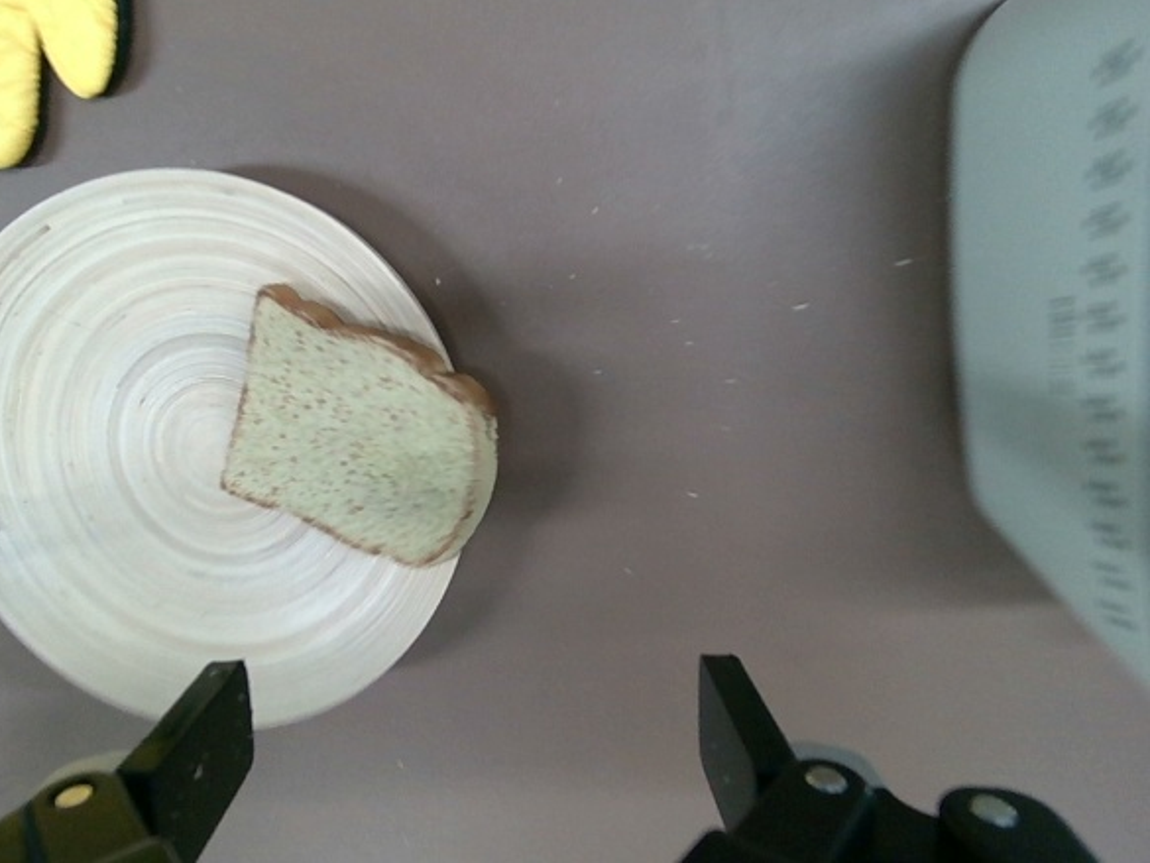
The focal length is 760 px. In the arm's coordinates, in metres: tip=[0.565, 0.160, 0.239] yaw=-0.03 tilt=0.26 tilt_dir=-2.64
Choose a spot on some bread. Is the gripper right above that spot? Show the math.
Bread: at (360, 439)
Where the gripper would land: (604, 398)
Error right in the picture ≈ -0.119 m
Error up in the picture ≈ -0.017 m
Picture right, in the arm's axes = (cos(yaw), sin(yaw)) = (cos(-0.03), sin(-0.03)) = (1.000, -0.030)
Picture up, in the arm's axes = (-sin(yaw), cos(yaw)) = (0.030, 1.000)
Move = error right × picture right + error up × picture up = -0.119 × (1.000, -0.030) + (-0.017) × (0.030, 1.000) = (-0.120, -0.013) m
New position = tip + move = (0.565, 0.160) + (-0.120, -0.013) = (0.445, 0.147) m
Distance to move = √((-0.120)² + (-0.013)²) = 0.121 m
Lined up (within 0.02 m)? 0.121 ≥ 0.02, so no
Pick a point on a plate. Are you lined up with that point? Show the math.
Plate: at (85, 380)
Where the gripper would land: (604, 398)
Error right in the picture ≈ -0.298 m
Error up in the picture ≈ 0.002 m
Picture right, in the arm's axes = (cos(yaw), sin(yaw)) = (cos(-0.03), sin(-0.03)) = (1.000, -0.030)
Picture up, in the arm's axes = (-sin(yaw), cos(yaw)) = (0.030, 1.000)
Move = error right × picture right + error up × picture up = -0.298 × (1.000, -0.030) + 0.002 × (0.030, 1.000) = (-0.298, 0.011) m
New position = tip + move = (0.565, 0.160) + (-0.298, 0.011) = (0.267, 0.171) m
Distance to move = √((-0.298)² + 0.011²) = 0.298 m
Lined up (within 0.02 m)? 0.298 ≥ 0.02, so no
